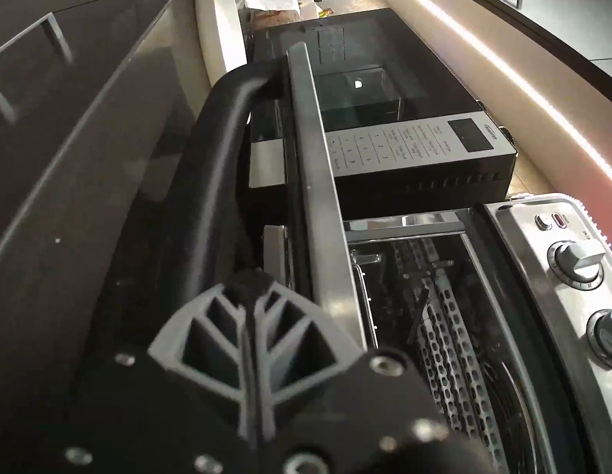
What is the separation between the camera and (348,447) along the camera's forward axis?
61mm

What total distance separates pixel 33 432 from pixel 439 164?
1.284ft

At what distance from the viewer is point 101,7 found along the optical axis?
307 millimetres

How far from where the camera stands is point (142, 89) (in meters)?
0.177

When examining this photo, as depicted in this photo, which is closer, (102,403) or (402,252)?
(102,403)

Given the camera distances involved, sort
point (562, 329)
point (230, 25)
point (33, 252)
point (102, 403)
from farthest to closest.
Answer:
point (230, 25) → point (562, 329) → point (33, 252) → point (102, 403)

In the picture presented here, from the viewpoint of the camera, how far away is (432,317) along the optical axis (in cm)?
42.7

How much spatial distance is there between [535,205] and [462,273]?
0.094 meters

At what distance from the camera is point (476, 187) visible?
0.409 meters

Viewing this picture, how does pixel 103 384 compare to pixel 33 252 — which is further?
pixel 33 252

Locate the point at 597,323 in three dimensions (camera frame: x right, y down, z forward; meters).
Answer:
(0.221, 0.069, 0.272)

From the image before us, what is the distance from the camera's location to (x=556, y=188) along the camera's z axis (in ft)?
2.776

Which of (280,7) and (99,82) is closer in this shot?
(99,82)

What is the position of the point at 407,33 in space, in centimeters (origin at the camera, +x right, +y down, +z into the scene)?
(18.7, -35.5, 61.9)

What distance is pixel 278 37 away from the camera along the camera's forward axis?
679mm

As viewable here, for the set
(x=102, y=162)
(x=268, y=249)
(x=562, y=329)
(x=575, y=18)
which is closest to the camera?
(x=102, y=162)

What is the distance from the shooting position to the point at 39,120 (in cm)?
12.5

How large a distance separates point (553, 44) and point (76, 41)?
0.849 metres

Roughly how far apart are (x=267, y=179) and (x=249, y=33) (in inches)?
19.41

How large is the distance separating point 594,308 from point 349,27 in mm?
614

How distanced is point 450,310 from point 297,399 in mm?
342

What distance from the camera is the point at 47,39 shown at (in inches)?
9.59

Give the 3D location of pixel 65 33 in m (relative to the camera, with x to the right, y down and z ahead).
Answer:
(-0.201, -0.170, 0.259)
